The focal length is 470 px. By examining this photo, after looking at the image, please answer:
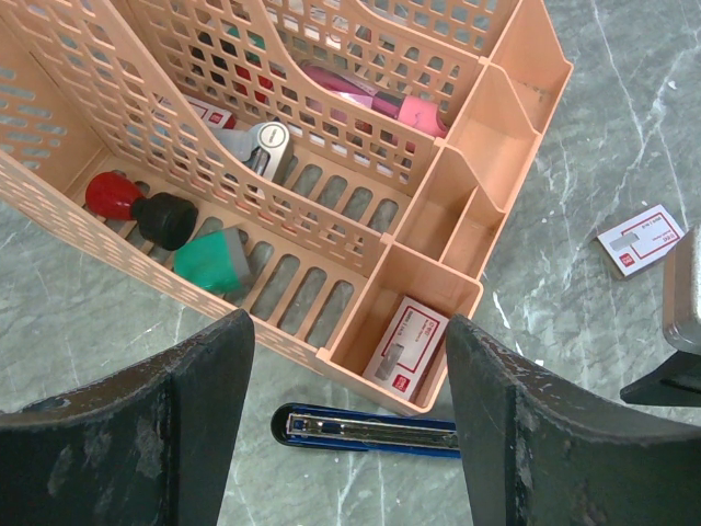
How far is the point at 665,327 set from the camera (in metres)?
0.158

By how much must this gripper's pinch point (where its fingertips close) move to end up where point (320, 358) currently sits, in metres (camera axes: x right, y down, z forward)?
(-0.016, 0.036, 0.118)

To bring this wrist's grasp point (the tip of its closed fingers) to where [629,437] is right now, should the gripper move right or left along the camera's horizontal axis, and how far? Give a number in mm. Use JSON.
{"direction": "right", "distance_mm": 28}

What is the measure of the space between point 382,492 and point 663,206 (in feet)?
1.089

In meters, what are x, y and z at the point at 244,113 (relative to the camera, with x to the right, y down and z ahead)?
(-0.089, -0.126, 0.403)

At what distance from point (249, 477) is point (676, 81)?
518 mm

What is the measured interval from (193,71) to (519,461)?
39.6 cm

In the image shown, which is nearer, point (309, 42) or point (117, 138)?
point (117, 138)

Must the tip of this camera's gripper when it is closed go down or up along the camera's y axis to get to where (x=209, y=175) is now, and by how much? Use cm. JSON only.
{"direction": "up", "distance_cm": 8.1}

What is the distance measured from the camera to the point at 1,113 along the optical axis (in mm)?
308

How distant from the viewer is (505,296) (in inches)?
14.51

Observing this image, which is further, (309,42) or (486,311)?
(309,42)

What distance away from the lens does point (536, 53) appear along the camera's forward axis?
39.8 cm

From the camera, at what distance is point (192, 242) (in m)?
0.356

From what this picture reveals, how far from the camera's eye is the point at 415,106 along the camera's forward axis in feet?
1.228

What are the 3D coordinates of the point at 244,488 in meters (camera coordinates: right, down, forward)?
(-0.071, 0.153, 0.321)

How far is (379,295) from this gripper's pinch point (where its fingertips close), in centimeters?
21.3

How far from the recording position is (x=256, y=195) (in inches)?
13.04

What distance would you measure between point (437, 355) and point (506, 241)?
124 millimetres

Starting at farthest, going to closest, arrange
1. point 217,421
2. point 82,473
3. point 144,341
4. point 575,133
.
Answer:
point 575,133, point 144,341, point 217,421, point 82,473

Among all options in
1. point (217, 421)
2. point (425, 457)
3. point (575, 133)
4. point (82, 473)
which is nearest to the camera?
point (82, 473)

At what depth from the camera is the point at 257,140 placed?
37.9 centimetres

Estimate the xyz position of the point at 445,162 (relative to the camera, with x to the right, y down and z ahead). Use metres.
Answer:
(0.066, -0.069, 0.326)

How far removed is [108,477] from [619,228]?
0.406 meters

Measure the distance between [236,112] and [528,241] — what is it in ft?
0.884

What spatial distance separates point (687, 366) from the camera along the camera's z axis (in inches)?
8.69

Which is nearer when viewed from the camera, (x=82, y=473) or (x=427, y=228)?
(x=82, y=473)
